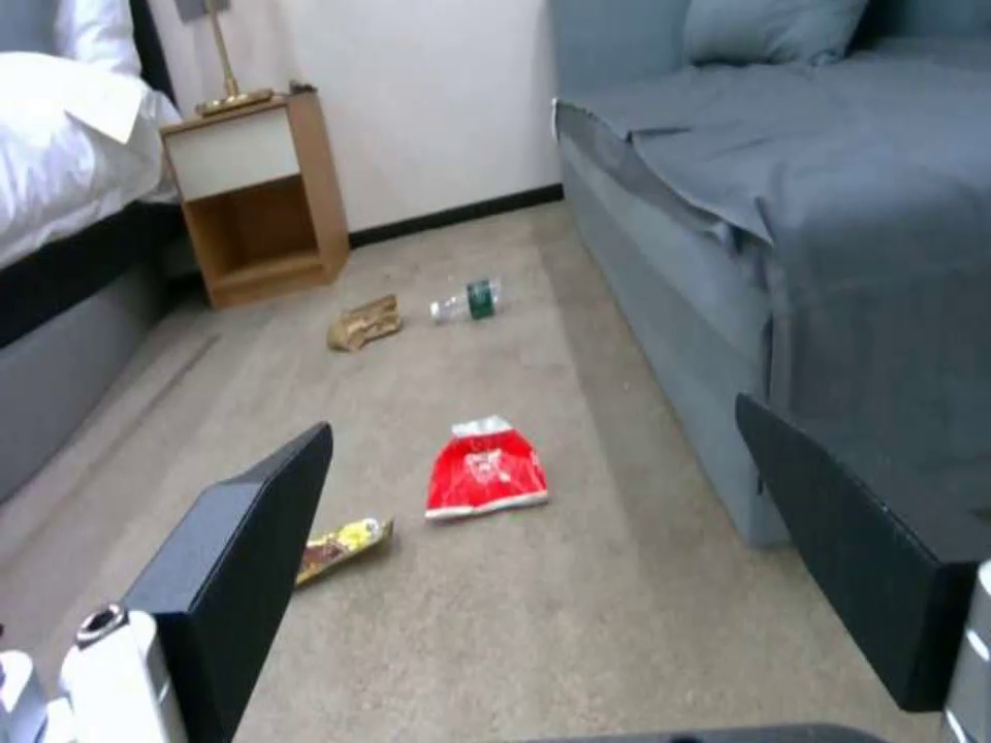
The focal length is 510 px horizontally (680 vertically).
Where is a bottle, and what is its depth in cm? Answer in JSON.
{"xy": [480, 300], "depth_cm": 118.9}
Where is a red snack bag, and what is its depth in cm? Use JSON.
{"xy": [486, 471], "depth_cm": 70.0}
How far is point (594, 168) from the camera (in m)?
1.014
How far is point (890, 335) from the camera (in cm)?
40.5
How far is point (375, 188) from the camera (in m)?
1.877
